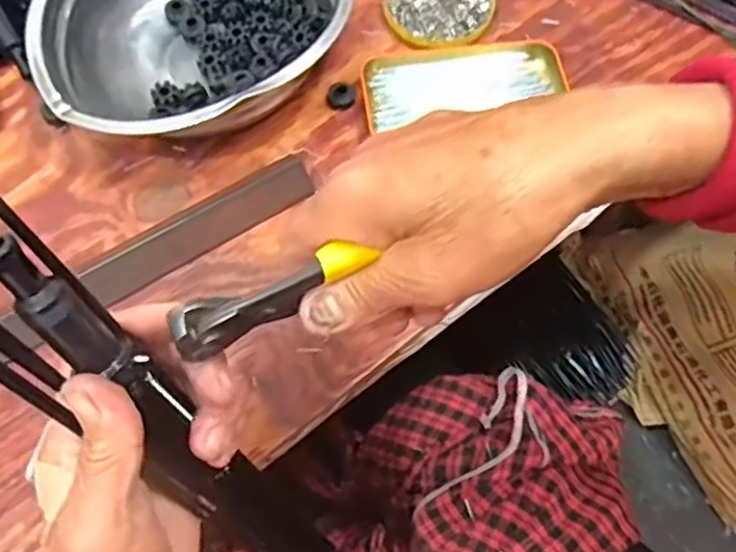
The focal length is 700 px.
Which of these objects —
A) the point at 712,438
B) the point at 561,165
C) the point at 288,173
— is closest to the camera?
the point at 561,165

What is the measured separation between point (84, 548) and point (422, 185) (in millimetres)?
168

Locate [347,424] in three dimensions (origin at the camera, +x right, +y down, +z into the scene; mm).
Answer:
(-20, 150, 705)

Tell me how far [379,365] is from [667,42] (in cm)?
34.4

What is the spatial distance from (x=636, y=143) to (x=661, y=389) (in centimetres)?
104.7

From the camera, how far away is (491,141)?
8.70 inches

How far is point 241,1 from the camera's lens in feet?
1.74

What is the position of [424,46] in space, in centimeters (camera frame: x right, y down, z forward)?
(4.3, -17.2, 52.9)

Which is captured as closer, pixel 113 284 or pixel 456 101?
pixel 113 284

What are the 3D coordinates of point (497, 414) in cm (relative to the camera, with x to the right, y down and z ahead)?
(11.5, 12.3, 61.8)

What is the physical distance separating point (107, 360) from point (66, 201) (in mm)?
258

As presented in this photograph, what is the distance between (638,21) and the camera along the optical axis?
0.55 meters

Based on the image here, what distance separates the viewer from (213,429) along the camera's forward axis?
0.29 metres

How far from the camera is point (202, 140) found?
49.8 centimetres

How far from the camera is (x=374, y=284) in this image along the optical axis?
0.843 ft

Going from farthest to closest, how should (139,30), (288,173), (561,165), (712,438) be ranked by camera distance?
(712,438) > (139,30) > (288,173) > (561,165)

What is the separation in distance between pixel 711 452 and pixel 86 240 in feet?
3.30

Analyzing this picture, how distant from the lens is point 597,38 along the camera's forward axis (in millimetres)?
543

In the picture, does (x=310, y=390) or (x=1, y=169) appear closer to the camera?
(x=310, y=390)

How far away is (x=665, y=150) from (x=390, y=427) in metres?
0.47

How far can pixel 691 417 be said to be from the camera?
3.623 feet

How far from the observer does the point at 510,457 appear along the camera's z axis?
0.57m

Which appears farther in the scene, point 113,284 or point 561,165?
point 113,284
